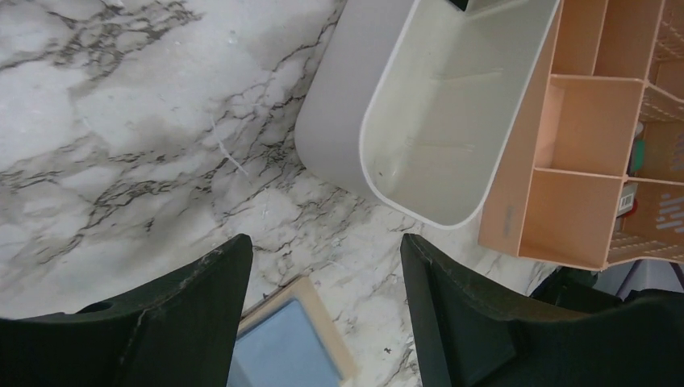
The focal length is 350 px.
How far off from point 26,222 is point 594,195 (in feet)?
1.309

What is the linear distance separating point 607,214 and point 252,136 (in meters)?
0.305

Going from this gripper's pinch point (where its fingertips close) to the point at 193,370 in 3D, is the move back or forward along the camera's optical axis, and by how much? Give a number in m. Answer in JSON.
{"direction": "back", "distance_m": 0.061}

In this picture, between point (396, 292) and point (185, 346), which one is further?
point (396, 292)

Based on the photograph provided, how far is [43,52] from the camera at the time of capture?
0.151 m

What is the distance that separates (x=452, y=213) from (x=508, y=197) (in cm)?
13.5

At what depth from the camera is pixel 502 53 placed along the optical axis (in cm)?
23.6

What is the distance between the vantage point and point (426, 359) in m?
0.108

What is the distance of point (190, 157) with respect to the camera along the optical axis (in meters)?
0.191

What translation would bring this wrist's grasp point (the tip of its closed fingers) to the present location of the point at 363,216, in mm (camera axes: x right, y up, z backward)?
(21, 5, -115)

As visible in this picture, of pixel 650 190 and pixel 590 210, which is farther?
pixel 650 190

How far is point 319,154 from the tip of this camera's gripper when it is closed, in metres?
0.060

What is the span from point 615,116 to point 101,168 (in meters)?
0.380

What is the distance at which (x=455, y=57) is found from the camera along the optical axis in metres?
0.272

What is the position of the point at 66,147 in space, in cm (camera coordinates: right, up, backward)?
(-13.0, 2.3, -16.1)

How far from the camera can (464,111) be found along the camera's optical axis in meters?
0.245

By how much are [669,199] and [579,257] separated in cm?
26.5

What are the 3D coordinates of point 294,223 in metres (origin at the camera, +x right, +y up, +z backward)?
(-0.034, -0.017, -0.233)

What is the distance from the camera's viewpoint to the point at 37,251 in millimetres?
162

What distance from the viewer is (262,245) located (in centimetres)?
22.3

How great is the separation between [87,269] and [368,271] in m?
0.181

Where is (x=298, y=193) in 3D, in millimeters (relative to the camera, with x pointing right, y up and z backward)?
(-31, 2, -231)

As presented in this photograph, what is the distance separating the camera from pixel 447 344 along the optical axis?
0.088 m

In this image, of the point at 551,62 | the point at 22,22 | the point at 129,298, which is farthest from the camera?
the point at 551,62

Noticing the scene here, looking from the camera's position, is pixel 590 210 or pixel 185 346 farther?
pixel 590 210

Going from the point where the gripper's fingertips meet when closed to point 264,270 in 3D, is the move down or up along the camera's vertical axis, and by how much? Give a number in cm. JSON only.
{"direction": "down", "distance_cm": 2.9}

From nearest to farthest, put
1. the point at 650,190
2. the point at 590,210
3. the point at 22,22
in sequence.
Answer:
1. the point at 22,22
2. the point at 590,210
3. the point at 650,190
